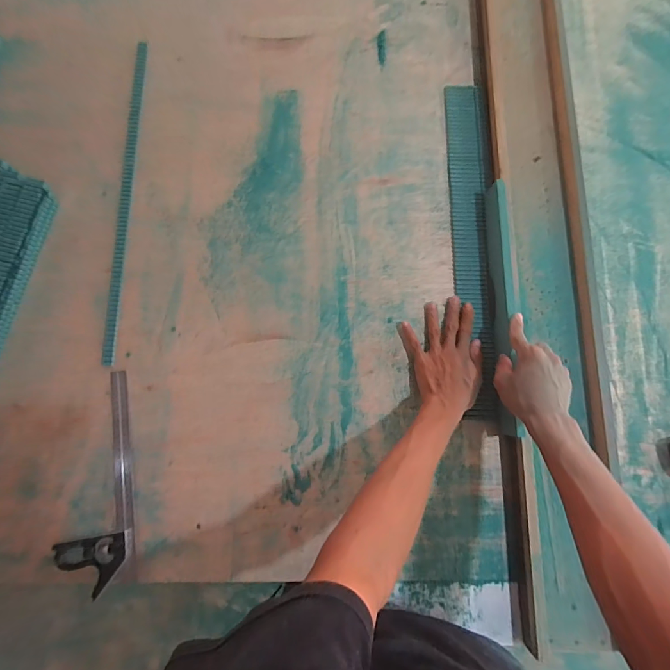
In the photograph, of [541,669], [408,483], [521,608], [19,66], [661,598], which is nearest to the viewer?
[661,598]

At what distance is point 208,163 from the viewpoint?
0.619 m

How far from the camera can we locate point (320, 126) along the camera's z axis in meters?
0.650

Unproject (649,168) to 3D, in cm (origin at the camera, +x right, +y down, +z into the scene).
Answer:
(55.6, -29.4, 64.9)

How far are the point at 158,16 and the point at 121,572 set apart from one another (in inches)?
35.38

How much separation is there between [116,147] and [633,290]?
0.907m

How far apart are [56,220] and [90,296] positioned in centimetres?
13.8

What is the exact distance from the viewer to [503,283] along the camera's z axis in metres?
0.560

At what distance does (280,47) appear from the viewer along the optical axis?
0.666 metres

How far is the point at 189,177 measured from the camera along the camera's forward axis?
0.613m

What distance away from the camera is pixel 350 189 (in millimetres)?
632

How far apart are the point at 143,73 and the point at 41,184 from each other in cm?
26.3

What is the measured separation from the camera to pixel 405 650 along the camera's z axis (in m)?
0.410

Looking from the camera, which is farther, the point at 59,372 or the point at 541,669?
the point at 541,669

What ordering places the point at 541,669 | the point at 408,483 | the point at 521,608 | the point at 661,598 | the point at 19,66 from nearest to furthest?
the point at 661,598
the point at 408,483
the point at 521,608
the point at 19,66
the point at 541,669

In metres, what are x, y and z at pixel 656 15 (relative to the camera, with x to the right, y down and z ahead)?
(0.616, -0.612, 0.704)

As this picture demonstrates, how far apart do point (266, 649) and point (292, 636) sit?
1.8 cm

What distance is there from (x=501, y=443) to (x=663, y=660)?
0.997 feet

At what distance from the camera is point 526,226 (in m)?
0.608

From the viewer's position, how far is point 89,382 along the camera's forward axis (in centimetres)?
56.0

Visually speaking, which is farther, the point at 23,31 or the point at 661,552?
the point at 23,31

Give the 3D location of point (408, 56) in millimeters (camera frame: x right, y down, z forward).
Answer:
(137, -517, 680)

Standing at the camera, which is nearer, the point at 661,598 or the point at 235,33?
the point at 661,598
